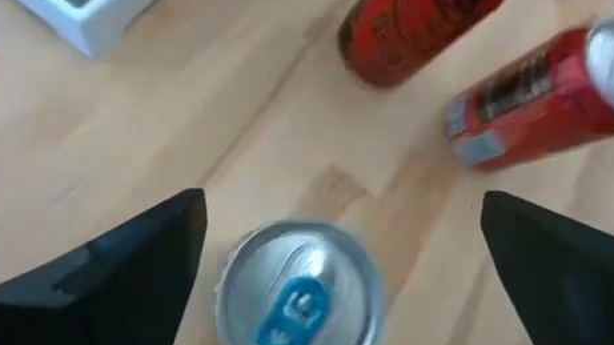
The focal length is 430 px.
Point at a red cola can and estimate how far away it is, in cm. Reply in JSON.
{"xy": [578, 91], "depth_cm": 21.9}
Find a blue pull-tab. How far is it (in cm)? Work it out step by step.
Location: (297, 315)
Edge pixels: (273, 306), (315, 331)
Size in pixels = √((315 − 273)² + (331 − 306)²) = 49 px
True size ≈ 1.4 cm
Depth = focal length × true size / size in pixels = 430 × 1.4 / 49 = 12.3 cm
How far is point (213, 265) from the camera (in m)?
0.249
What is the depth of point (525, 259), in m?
0.089
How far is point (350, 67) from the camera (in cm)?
30.8
